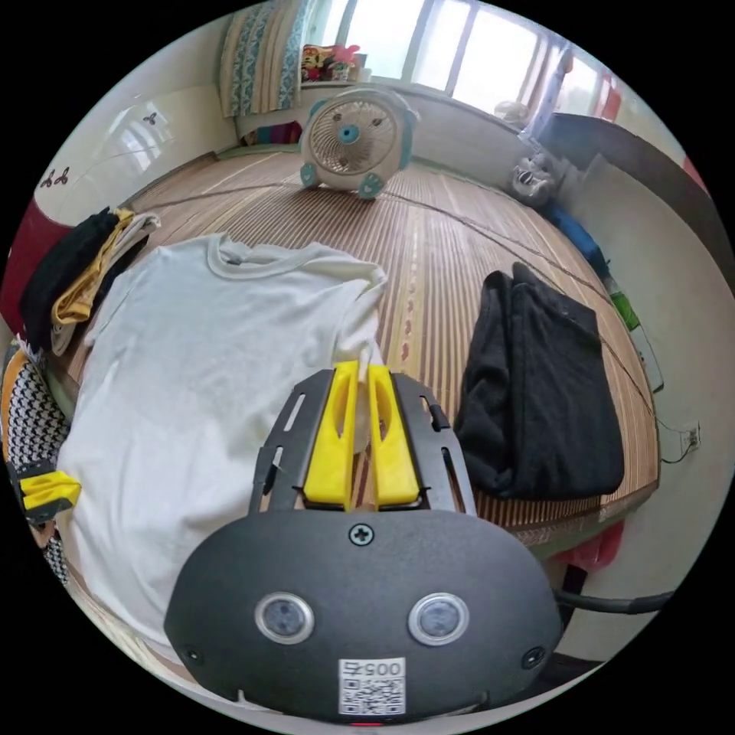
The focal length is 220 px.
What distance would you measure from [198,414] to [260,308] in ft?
0.563

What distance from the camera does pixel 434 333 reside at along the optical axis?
30.4 centimetres

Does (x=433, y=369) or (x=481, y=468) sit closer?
(x=481, y=468)

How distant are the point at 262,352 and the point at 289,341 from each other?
0.039 metres

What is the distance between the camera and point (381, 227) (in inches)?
16.55

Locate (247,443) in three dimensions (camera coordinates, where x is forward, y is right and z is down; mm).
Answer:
(211, -137, 82)

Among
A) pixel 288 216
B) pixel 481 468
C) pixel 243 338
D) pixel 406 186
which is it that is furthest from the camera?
pixel 406 186

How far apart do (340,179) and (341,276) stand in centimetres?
40.3

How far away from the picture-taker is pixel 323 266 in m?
0.322

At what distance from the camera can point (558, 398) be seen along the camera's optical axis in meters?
0.226

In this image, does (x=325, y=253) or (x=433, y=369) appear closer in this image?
(x=433, y=369)

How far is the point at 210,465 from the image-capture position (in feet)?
0.628

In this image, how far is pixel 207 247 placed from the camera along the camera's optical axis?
0.329m

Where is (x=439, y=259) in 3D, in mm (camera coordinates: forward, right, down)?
(387, 141, -224)

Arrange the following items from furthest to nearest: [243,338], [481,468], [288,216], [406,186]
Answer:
[406,186], [288,216], [243,338], [481,468]

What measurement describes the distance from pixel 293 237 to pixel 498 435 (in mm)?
481

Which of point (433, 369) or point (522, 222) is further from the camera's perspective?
point (522, 222)

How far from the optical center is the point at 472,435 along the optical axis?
0.696 ft

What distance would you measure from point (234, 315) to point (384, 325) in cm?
22.4

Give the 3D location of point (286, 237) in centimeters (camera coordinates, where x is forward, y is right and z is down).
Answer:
(36.6, -16.6, -26.8)

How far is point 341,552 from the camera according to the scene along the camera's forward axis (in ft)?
0.132

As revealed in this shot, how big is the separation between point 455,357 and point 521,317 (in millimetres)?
124

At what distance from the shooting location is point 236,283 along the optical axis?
0.301m
